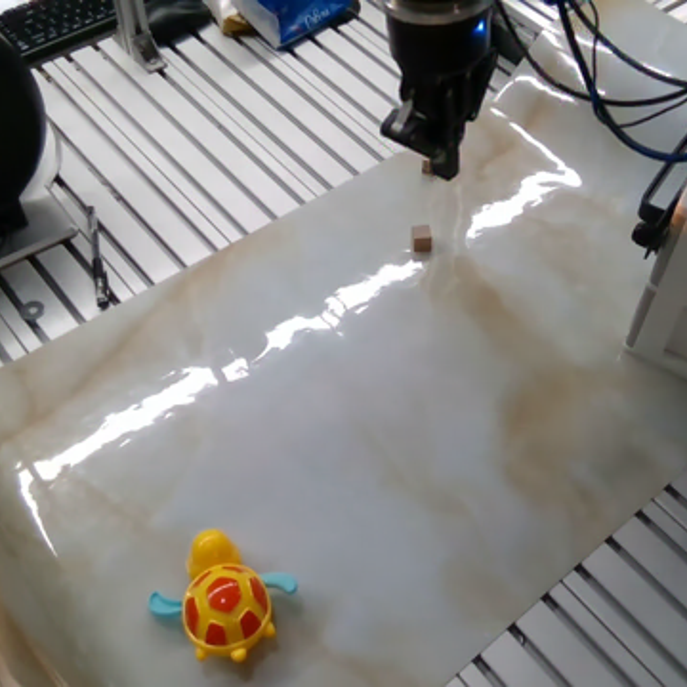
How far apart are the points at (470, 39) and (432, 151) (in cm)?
10.3
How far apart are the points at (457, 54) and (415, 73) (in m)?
0.035
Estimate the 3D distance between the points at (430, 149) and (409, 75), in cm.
6.9
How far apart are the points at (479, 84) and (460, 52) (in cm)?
9.2
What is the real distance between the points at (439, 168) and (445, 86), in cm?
8.9
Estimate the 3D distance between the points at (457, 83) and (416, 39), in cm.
7.5
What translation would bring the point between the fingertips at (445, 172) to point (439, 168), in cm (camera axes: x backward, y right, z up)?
2.1, -0.6, -0.1
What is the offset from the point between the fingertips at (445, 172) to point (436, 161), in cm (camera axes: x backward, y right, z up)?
2.5, -0.9, 0.5
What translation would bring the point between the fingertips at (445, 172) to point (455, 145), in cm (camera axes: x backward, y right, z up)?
3.0, 0.7, 1.6
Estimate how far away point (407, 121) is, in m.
0.663
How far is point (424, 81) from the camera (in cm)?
64.4
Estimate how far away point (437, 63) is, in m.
0.626
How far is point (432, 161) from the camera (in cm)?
73.6
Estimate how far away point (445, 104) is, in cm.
66.8
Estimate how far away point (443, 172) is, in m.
0.742
